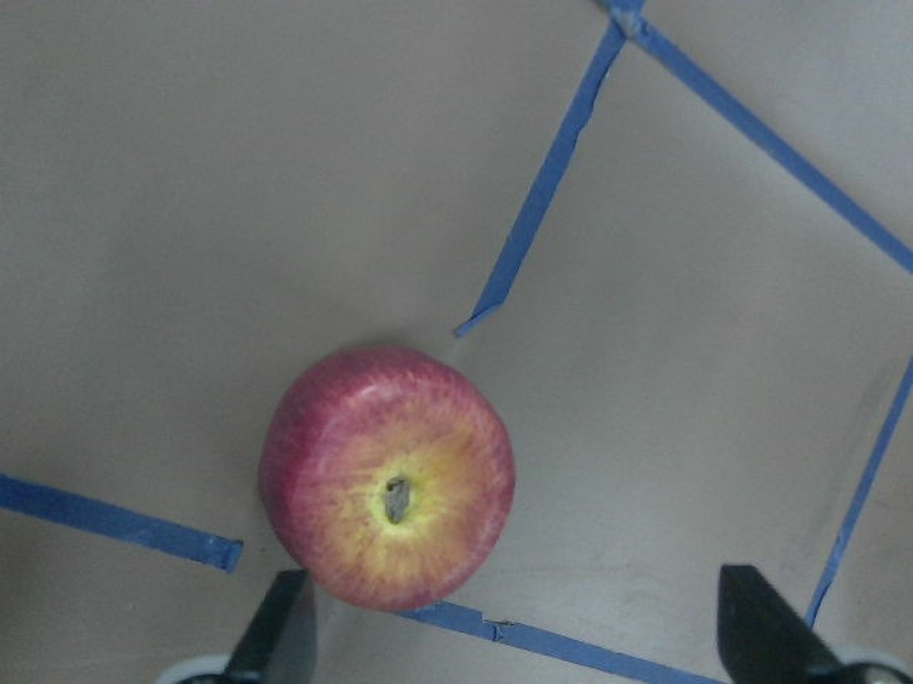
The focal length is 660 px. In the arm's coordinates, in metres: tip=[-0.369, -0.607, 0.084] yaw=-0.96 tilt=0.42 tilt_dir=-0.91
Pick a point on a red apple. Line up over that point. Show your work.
Red apple: at (388, 462)
Going straight down, the gripper lands at: (426, 507)
Gap right in the image ≈ -0.012 m
Gap up in the image ≈ 0.016 m
Image right, in the arm's axes = (cos(yaw), sin(yaw)) = (cos(-0.96), sin(-0.96)) = (0.574, -0.819)
Image up, in the arm's axes = (-sin(yaw), cos(yaw)) = (0.819, 0.574)
Move = gap right · image right + gap up · image up = -0.012 · (0.574, -0.819) + 0.016 · (0.819, 0.574) = (0.006, 0.019) m
Target = tip + move = (-0.369, -0.607) + (0.006, 0.019) = (-0.363, -0.588) m
Distance to move = √(0.006² + 0.019²) = 0.01992 m
Lined up already (within 0.02 m)? 0.01992 < 0.02, so yes
